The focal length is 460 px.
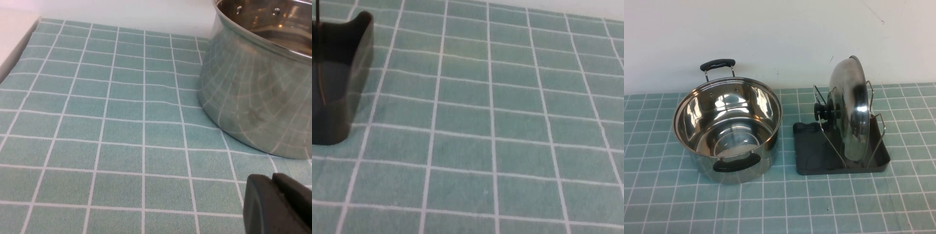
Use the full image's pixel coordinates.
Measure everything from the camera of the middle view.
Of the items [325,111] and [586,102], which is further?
[586,102]

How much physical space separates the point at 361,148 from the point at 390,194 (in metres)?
0.049

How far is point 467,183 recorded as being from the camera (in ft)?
1.041

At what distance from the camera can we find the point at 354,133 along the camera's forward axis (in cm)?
34.4

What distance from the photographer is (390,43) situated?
454 mm

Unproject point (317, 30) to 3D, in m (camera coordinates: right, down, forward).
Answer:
(-0.131, -0.075, 0.424)

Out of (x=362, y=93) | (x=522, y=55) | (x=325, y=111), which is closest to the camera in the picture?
(x=325, y=111)

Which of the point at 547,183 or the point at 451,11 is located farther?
the point at 451,11

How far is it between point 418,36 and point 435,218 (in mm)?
233

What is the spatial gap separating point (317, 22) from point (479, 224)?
9.54 inches

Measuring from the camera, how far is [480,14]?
530mm

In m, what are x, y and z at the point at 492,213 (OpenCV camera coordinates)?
(0.016, 0.063, 0.298)

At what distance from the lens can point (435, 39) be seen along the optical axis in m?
0.473

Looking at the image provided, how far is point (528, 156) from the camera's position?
0.348 metres

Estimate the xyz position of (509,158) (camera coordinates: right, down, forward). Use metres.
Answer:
(0.031, 0.031, 0.343)

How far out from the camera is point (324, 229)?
0.274 m

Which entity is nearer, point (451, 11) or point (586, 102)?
point (586, 102)

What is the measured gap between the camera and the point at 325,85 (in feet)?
1.277

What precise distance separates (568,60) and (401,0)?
19.9cm

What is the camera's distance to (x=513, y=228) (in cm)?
29.1

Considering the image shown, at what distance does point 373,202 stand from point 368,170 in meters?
0.028

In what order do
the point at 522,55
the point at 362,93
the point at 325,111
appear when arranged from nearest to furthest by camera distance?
the point at 325,111 → the point at 362,93 → the point at 522,55

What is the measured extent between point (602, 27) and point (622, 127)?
195 millimetres
